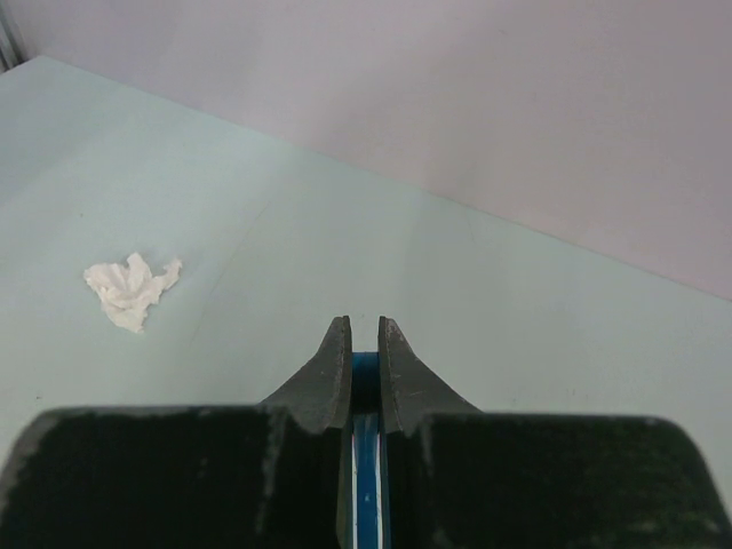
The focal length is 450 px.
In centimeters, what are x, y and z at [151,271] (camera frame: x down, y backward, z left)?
(-0.8, -46.5, 22.8)

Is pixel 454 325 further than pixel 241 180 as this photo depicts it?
No

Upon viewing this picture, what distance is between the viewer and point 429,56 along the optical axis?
500 mm

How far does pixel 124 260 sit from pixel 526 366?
1.448 ft

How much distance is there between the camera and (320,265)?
50.9 centimetres

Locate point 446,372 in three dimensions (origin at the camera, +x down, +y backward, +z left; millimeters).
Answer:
(94, -452, -78)

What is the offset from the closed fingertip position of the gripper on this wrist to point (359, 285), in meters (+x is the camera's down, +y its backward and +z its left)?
(-0.010, -0.353, 0.010)

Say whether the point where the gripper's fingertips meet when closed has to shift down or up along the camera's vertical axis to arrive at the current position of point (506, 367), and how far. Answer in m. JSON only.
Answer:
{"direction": "down", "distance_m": 0.076}

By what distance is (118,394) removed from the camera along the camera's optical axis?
0.38 metres

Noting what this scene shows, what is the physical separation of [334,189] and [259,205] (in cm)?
10.3

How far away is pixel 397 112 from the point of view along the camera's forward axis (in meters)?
0.56

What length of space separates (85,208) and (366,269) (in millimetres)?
326

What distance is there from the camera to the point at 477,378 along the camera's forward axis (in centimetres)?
45.5

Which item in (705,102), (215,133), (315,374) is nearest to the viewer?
(315,374)

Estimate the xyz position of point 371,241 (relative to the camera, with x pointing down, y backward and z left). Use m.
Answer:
(-0.045, -0.547, -0.002)

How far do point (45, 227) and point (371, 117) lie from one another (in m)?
0.40

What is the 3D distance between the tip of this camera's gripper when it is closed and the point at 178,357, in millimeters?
319

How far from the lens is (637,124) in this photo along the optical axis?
1.589ft

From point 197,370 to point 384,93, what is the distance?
0.38m

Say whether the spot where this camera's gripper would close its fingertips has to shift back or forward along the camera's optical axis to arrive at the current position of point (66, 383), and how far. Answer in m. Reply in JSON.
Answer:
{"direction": "forward", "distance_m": 0.228}

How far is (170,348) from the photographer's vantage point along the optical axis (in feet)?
1.36

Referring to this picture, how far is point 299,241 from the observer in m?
0.53

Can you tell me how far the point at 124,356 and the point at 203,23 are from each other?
1.372 ft

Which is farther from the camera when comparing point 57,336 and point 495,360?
point 495,360

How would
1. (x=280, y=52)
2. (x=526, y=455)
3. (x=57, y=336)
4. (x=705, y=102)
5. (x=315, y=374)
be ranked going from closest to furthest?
(x=526, y=455)
(x=315, y=374)
(x=57, y=336)
(x=705, y=102)
(x=280, y=52)

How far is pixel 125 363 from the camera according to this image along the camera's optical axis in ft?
1.30
